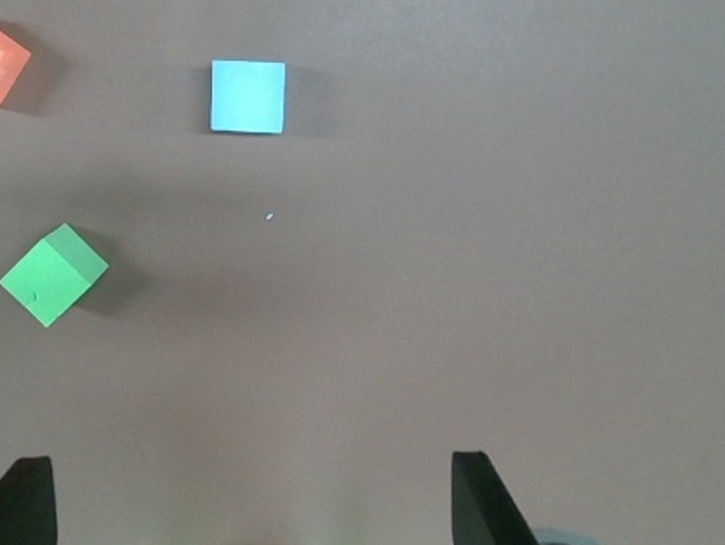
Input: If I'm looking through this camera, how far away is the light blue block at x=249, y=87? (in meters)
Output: Roughly 0.567 m.
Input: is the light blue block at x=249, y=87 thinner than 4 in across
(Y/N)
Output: Y
